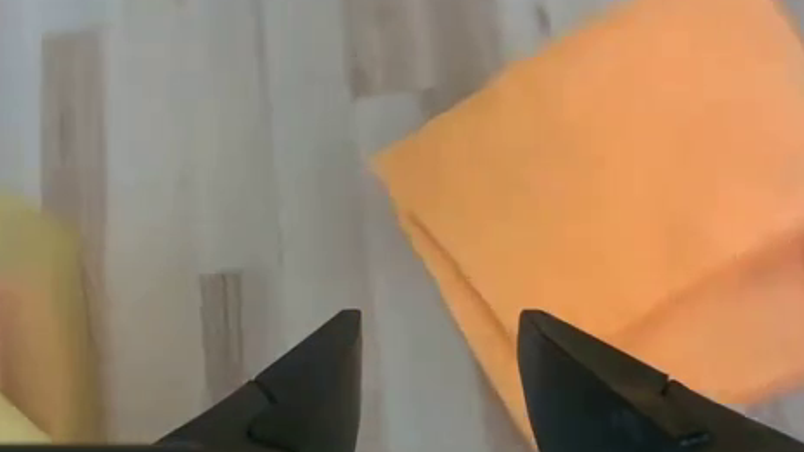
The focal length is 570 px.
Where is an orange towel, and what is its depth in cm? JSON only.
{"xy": [633, 194], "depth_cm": 26.0}
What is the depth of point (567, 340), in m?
0.090
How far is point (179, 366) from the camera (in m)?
0.280
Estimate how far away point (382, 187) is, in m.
0.280
